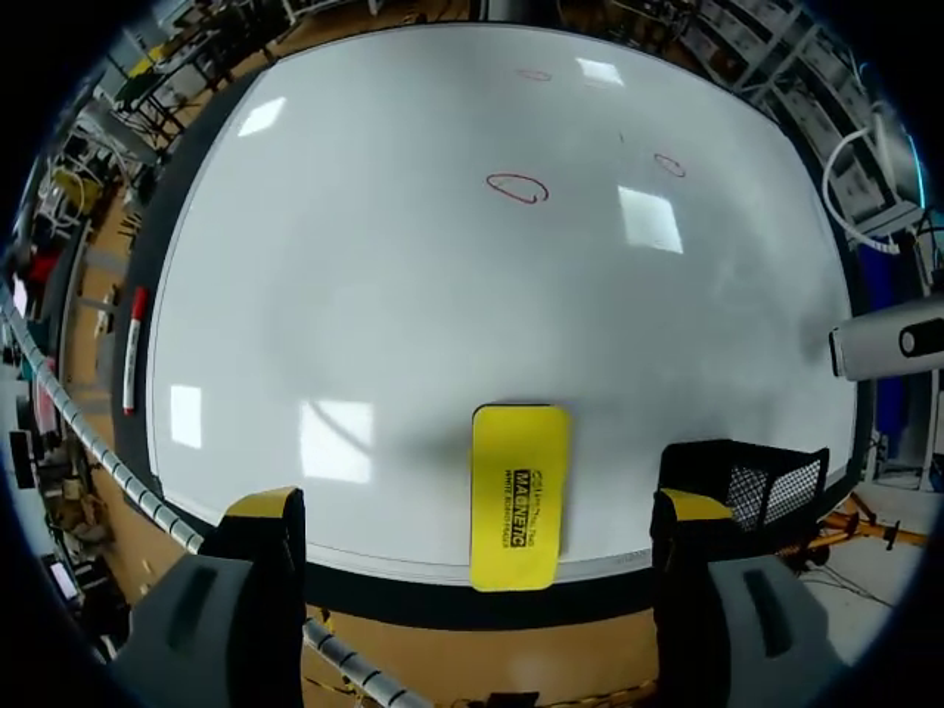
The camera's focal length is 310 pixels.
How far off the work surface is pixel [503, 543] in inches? 1.0 inches
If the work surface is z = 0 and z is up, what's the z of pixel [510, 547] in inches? 1.0 inches
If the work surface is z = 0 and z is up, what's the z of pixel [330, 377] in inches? 0.0 inches
